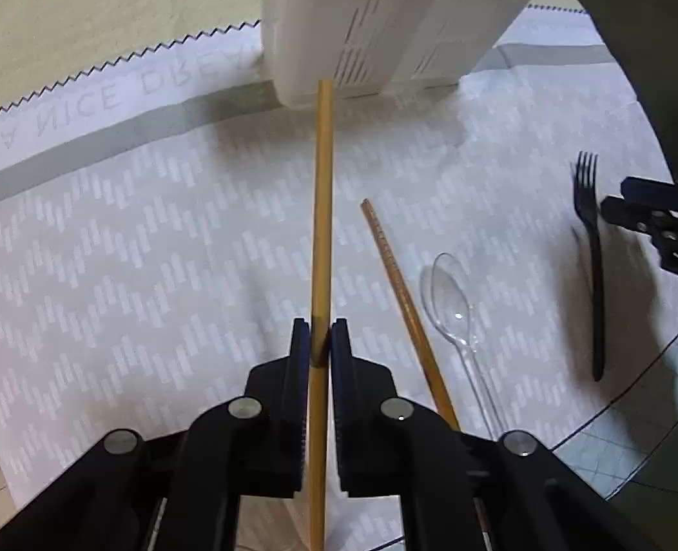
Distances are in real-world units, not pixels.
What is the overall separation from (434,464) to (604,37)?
3.003 ft

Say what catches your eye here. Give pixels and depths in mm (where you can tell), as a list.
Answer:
- clear plastic spoon (451, 302)
- white patterned tablecloth (129, 263): 195 mm
- wooden chopstick (322, 199): 131 mm
- black plastic fork (594, 263): 252 mm

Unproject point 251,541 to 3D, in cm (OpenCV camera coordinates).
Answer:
(-4.7, 15.4, 18.6)

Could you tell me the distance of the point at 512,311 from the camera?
23.3 cm

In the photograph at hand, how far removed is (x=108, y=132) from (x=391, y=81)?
0.178 metres

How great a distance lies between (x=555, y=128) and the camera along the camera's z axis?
26.3 centimetres

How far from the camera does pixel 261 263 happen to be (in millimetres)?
209

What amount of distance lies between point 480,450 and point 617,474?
0.288 meters

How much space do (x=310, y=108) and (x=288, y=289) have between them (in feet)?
0.362

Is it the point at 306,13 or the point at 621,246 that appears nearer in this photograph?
the point at 306,13

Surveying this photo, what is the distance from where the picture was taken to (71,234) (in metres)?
0.190

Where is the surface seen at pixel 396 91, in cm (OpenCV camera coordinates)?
(3.9, -11.9, 23.8)

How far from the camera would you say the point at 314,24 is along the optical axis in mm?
147

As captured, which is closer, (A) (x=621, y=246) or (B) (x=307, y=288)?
(B) (x=307, y=288)

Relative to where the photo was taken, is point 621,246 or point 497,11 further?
point 621,246

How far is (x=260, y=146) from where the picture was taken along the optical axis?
217 millimetres

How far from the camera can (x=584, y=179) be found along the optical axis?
10.29 inches

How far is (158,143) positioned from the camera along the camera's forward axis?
0.676 feet
